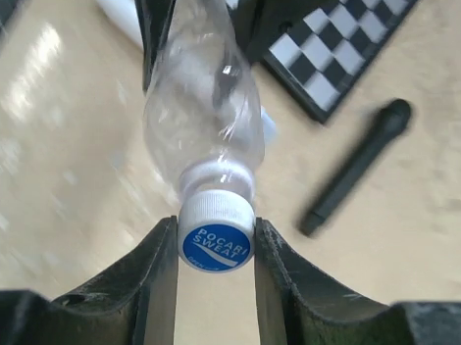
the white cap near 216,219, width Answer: Roughly 2.7 cm.
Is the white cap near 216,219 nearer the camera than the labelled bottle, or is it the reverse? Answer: The white cap.
